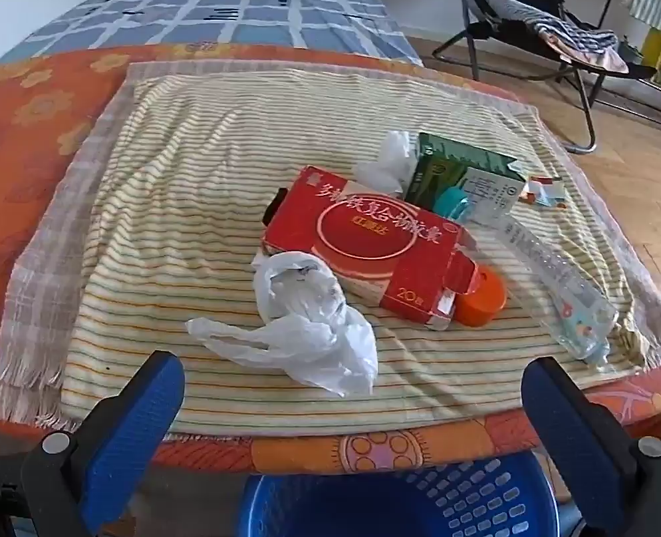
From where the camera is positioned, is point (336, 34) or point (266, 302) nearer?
point (266, 302)

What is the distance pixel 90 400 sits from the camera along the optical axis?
22.7 centimetres

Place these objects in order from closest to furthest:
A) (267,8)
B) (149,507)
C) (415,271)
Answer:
(415,271), (149,507), (267,8)

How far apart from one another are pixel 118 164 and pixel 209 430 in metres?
0.279

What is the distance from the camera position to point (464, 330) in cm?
30.6

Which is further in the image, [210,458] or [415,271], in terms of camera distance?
[415,271]

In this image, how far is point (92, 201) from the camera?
0.333 metres

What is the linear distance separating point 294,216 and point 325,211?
24 millimetres

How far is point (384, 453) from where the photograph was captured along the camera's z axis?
0.244 metres

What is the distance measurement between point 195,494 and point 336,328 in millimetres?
389

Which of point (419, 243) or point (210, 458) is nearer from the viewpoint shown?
point (210, 458)

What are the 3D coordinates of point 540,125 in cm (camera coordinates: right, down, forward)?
(35.4, -23.7, 59.7)

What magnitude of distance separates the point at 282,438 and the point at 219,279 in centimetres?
12.7

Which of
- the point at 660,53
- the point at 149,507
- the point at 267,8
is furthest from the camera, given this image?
the point at 660,53

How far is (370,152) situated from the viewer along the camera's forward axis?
0.433 metres

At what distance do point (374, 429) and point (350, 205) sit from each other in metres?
0.164

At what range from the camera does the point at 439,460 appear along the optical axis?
0.808 feet

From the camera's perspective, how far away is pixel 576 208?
0.453 meters

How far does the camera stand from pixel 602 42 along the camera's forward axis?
2.906 ft

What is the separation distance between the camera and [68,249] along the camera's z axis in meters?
0.298

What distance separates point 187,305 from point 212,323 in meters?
0.036

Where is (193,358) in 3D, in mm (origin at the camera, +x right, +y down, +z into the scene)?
(-93, 61, 263)

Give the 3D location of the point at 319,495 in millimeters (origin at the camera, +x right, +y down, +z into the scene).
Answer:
(-16, 284, 458)
